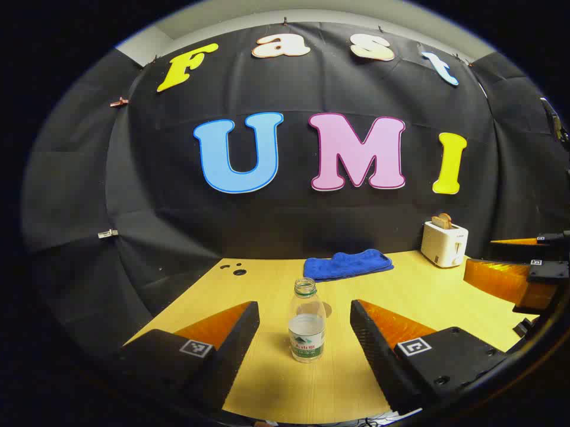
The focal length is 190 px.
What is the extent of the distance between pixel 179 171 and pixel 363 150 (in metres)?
0.687

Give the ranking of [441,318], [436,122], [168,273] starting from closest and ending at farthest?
[441,318]
[436,122]
[168,273]

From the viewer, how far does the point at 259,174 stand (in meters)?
0.628

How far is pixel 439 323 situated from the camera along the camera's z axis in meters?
0.262

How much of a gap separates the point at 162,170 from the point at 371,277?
91.7 cm

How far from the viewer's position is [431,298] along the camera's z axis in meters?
0.365

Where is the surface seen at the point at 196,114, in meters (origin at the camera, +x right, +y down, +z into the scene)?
(-0.349, -0.430, 0.581)

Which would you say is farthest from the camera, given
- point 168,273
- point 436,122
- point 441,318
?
point 168,273

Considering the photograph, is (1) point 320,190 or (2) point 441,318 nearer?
(2) point 441,318

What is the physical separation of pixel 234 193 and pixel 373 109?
608 millimetres

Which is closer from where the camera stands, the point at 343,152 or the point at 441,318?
the point at 441,318

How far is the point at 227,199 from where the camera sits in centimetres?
67.0

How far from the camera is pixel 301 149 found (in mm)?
599

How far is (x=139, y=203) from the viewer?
64.9cm

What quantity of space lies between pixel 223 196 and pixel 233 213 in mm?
81

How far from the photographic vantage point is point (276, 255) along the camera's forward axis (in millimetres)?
737

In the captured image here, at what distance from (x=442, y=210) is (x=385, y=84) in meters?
0.638

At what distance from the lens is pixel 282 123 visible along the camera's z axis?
578mm

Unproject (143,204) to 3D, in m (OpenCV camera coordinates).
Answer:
(-0.621, -0.048, 0.665)

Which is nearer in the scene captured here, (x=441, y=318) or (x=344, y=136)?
(x=441, y=318)

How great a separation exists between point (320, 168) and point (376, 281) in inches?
18.23

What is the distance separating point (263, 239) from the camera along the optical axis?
717 mm

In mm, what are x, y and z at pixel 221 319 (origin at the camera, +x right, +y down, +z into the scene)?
(-48, 86, 112)
